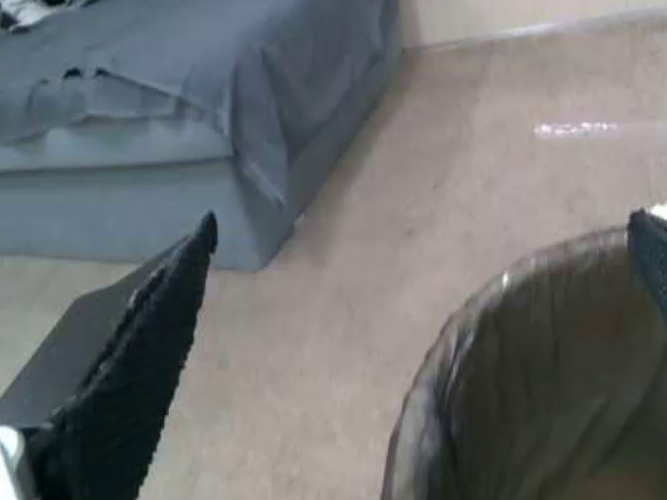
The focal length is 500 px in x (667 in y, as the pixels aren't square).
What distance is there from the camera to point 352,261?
2.835ft

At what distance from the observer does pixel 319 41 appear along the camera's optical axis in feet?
3.127

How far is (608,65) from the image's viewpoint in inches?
41.36

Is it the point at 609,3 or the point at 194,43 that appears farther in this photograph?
the point at 609,3

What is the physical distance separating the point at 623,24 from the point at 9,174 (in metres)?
1.420

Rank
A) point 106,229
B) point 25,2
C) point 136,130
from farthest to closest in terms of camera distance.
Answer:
point 25,2, point 106,229, point 136,130

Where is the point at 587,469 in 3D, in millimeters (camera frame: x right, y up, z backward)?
(196, -127, -380)

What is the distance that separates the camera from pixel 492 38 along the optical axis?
1.341 metres

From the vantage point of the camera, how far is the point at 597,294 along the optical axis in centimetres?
31.2

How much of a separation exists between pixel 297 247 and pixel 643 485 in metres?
0.663

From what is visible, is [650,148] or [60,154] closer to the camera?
[650,148]

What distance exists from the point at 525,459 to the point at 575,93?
2.704 feet

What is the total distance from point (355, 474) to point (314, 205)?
506mm

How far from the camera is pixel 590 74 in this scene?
105.1 centimetres

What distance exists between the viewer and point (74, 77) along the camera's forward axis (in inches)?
34.77

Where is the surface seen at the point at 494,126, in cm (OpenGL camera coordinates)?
(33.4, 19.1, -101.7)

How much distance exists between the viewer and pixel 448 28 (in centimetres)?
138.2

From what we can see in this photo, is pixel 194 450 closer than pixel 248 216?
Yes

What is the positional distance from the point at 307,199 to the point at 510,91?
49.7 cm

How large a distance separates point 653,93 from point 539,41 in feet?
1.221

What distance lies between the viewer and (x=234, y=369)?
78.0cm

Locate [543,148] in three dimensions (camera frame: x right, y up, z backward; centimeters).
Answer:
(39.2, 14.1, -90.8)

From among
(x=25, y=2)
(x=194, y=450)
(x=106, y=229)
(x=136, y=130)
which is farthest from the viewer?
(x=25, y=2)
